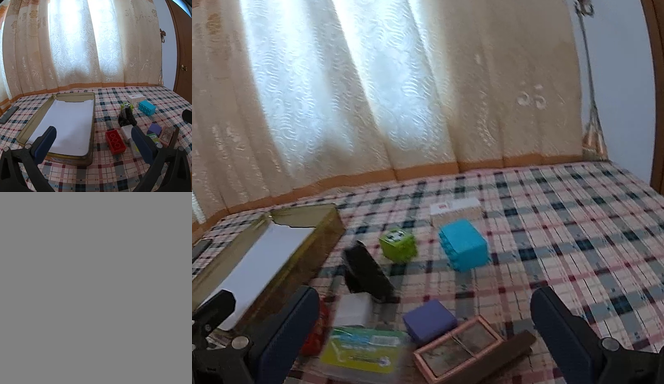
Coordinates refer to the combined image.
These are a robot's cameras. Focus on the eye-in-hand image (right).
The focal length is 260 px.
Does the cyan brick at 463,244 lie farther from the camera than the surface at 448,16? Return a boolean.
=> False
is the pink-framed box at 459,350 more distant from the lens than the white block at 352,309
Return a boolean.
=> False
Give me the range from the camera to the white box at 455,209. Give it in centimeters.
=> 38.3 centimeters, roughly.
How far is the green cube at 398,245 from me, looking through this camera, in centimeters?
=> Its depth is about 31.7 centimeters.
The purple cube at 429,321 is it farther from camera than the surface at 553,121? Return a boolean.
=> False
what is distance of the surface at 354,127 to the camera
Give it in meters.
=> The camera is 0.542 meters from the surface at 354,127.
